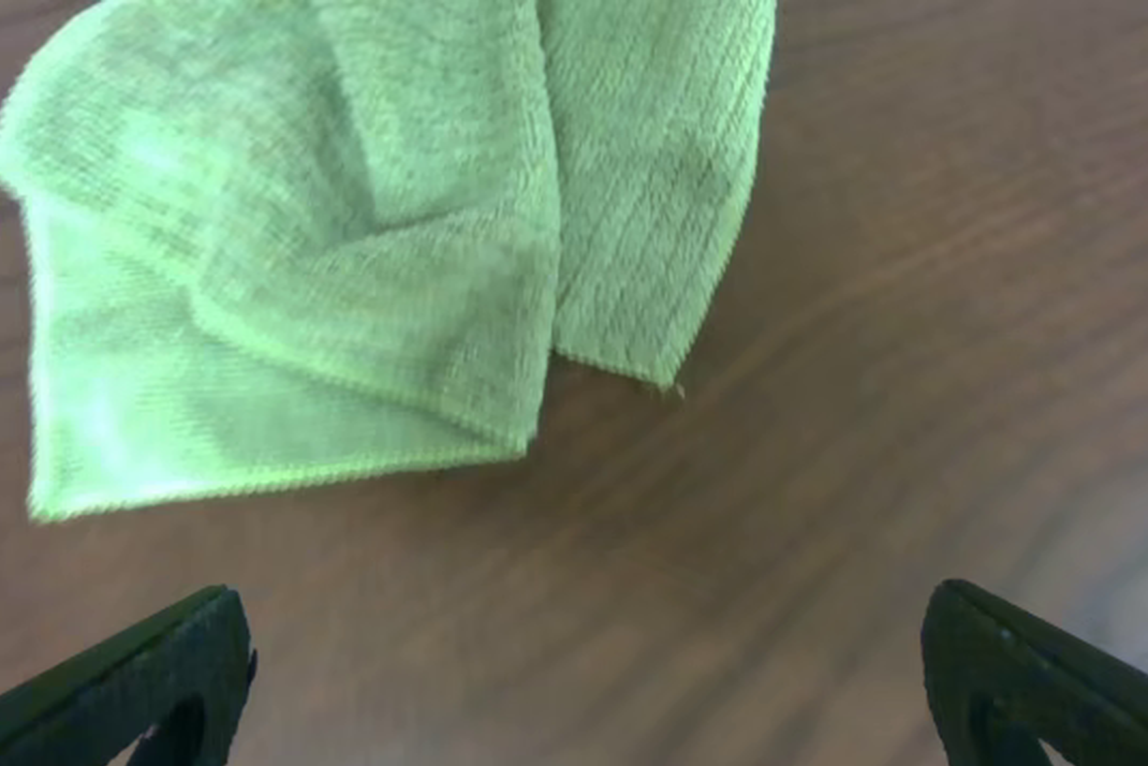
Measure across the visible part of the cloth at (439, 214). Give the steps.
True size ≈ 20.1 cm
Edges: (32, 266), (752, 175)
Apparent size = √((752 - 32)² + (266 - 175)²) = 726 px
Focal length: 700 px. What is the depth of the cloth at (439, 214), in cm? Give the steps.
Distance from the camera = focal length · true size / apparent size = 700 · 20.1 / 726 = 19.4 cm
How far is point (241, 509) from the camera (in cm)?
17.5
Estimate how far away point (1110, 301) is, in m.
0.21
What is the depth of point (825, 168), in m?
0.21
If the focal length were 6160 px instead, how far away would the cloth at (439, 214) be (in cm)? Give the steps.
Distance from the camera = focal length · true size / apparent size = 6160 · 20.1 / 726 = 170.5 cm
